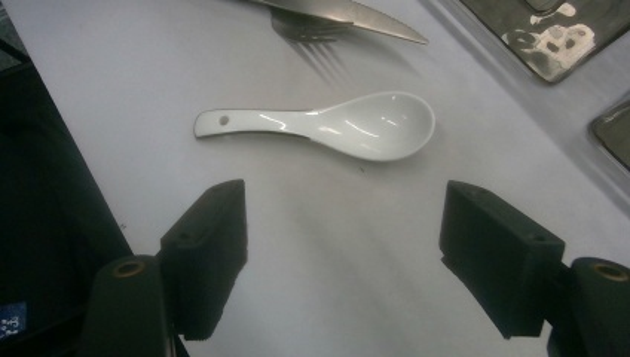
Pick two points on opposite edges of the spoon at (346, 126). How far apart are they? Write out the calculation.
True span: about 13.6 cm
Endpoints: (195, 126), (434, 126)
Span in the image = 434 - 195 = 239 px
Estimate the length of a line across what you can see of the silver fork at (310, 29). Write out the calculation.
True span: about 4.4 cm
Endpoints: (272, 22), (337, 35)
Span in the image = sqrt((337 - 272)^2 + (35 - 22)^2) = 66 px
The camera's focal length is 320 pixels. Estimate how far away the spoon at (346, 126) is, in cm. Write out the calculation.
Depth = focal length * true span / span in the image = 320 * 13.6 / 239 = 18.2 cm
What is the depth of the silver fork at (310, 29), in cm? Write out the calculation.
Depth = focal length * true span / span in the image = 320 * 4.4 / 66 = 21.3 cm
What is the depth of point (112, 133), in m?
0.189
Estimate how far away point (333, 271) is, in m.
0.172
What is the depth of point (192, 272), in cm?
6.7
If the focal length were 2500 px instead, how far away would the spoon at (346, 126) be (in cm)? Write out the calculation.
Depth = focal length * true span / span in the image = 2500 * 13.6 / 239 = 142.3 cm
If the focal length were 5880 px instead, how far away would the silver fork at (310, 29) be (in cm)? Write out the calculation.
Depth = focal length * true span / span in the image = 5880 * 4.4 / 66 = 392.0 cm
